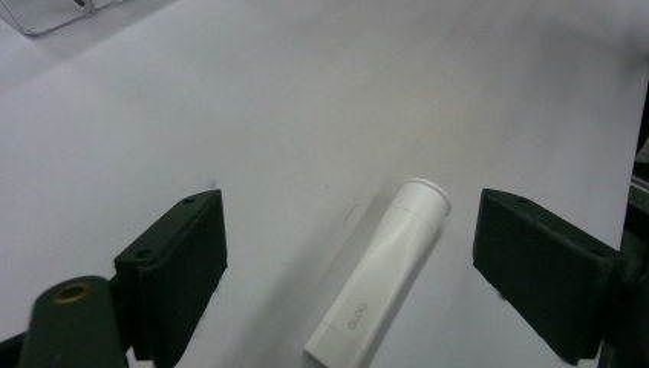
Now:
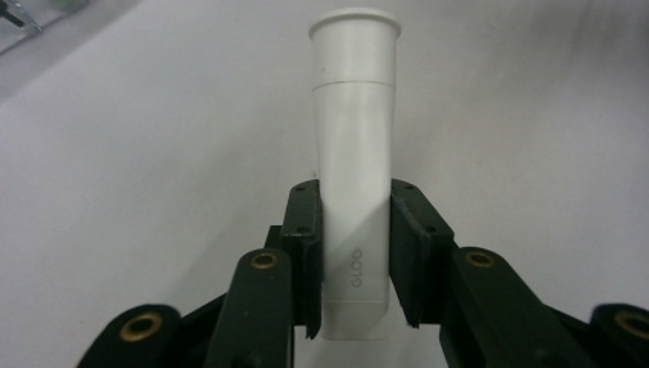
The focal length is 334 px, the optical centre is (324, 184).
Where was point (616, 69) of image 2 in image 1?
[566, 83]
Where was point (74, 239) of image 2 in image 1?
[122, 170]
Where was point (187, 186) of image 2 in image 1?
[218, 138]
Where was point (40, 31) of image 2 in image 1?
[94, 12]
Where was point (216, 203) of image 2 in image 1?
[242, 152]
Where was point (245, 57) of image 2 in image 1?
[268, 47]
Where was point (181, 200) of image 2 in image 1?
[213, 148]
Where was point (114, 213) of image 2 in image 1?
[156, 153]
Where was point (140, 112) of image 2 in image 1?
[179, 80]
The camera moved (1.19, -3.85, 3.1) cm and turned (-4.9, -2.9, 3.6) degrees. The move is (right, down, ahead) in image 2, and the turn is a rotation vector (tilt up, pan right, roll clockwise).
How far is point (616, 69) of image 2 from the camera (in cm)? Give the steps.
Match in image 1: (566, 83)
Lens distortion: small
Without the rotation = (566, 83) rotated by (4.9, 2.9, -3.6) degrees = (593, 29)
Disparity in y = 29 - 69 = -40 px
Pixels from centre = 29 - 184 = -155 px
Depth = (focal length · move down - pixels from centre · move ahead) / disparity = (334 · (-3.85) - (-155) · 3.1) / (-40) = (-1285.9 - (-480.5)) / (-40) = -805.4 / (-40) = 20.1 cm
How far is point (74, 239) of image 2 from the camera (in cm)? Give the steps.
Match in image 1: (122, 170)
Lens distortion: small
Without the rotation = (122, 170) rotated by (4.9, 2.9, -3.6) degrees = (142, 154)
Disparity in y = 154 - 239 = -85 px
Pixels from centre = 154 - 184 = -30 px
Depth = (focal length · move down - pixels from centre · move ahead) / disparity = (334 · (-3.85) - (-30) · 3.1) / (-85) = (-1285.9 - (-93)) / (-85) = -1192.9 / (-85) = 14.0 cm
